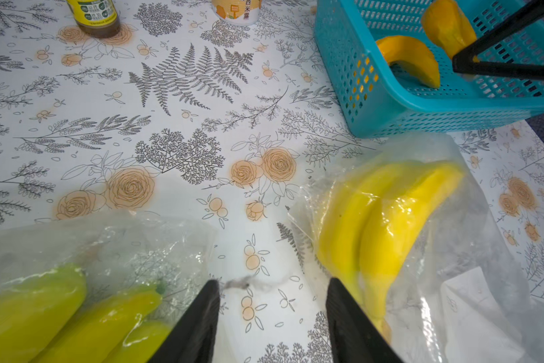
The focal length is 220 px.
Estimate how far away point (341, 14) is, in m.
0.253
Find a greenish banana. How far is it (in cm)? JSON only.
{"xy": [17, 309], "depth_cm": 10.4}
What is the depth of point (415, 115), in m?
0.225
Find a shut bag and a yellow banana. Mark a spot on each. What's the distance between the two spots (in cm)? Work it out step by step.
Shut bag: at (140, 240), depth ≈ 19.0 cm
Yellow banana: at (395, 213), depth ≈ 15.8 cm
Offset across the image ≈ 20.0 cm
Depth offset = 19.0 − 15.8 = 3.2 cm
Straight-line distance = √(offset across the image² + depth offset²) = √(20.0² + 3.2²) = 20.3 cm
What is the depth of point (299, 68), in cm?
32.6
